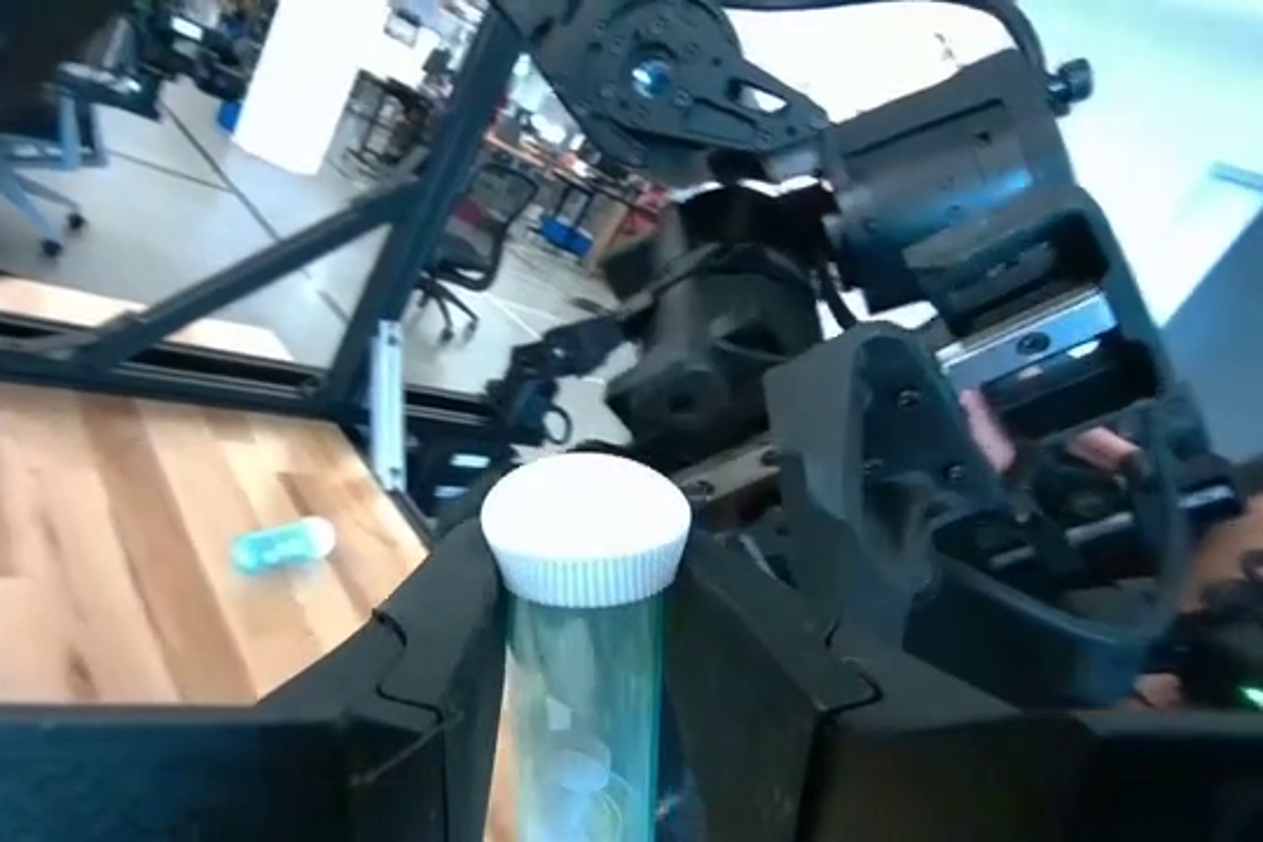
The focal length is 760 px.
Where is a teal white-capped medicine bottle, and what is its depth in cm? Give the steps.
Location: (298, 541)
Edge pixels: (232, 558), (336, 532)
Apparent size = sqrt((336 - 232)**2 + (558 - 532)**2) = 107 px
Physical size ~ 7.2 cm
Distance = focal length * physical size / apparent size = 760 * 7.2 / 107 = 51.1 cm
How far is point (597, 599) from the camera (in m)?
0.088
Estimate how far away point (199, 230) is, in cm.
331.7
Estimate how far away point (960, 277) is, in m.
0.190
